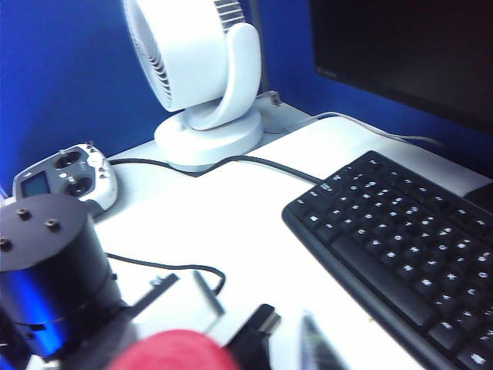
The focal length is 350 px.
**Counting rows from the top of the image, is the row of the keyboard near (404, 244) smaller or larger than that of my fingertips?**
The row number is smaller for the keyboard near (404, 244).

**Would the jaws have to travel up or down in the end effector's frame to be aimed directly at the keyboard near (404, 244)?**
It's down.

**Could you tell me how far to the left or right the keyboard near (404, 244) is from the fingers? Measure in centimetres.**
Looks like 15 cm right.

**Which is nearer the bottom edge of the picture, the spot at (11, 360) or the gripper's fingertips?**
The spot at (11, 360) is nearer the bottom of the picture than the gripper's fingertips.

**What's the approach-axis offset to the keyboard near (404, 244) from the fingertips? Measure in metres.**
Looks like 0.20 m.

